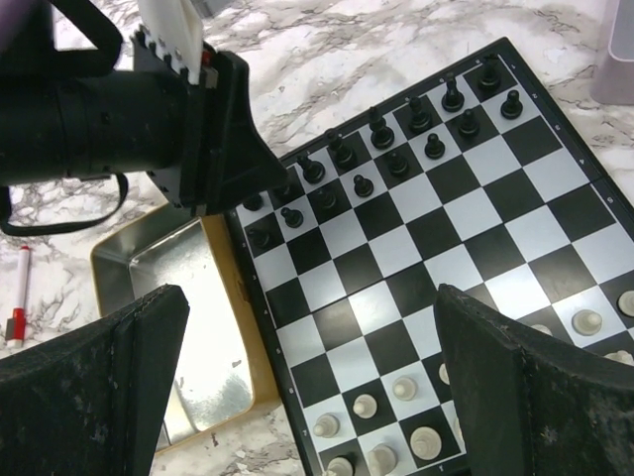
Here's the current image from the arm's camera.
What's the depth of the board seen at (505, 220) in this frame? Answer in a sentence. -> From the viewpoint of this photo, the board is 309 millimeters away.
For the fingertips, which is closer: the black pawn seen at (511, 106) or the red-capped marker? Answer in a sentence. -> In the comparison of the black pawn seen at (511, 106) and the red-capped marker, the gripper's nearest is the black pawn.
Is the tool tip left of the board? -> yes
